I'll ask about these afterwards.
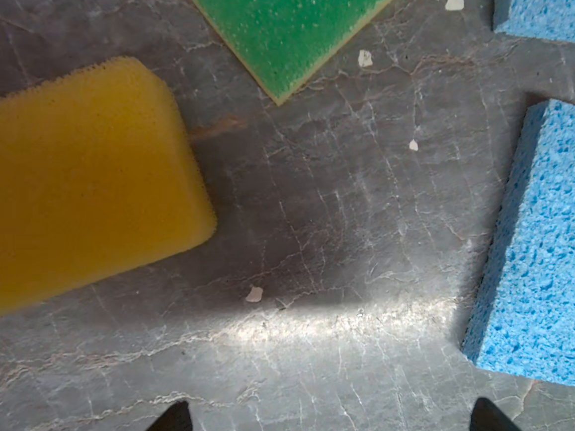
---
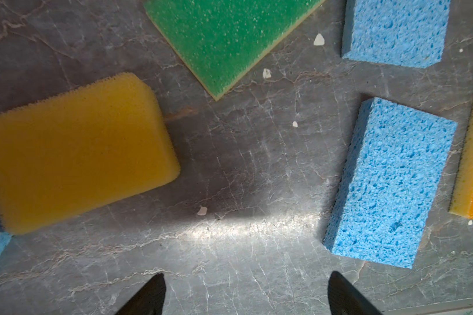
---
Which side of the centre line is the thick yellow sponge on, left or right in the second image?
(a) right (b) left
b
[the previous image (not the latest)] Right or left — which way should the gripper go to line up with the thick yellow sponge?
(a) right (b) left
b
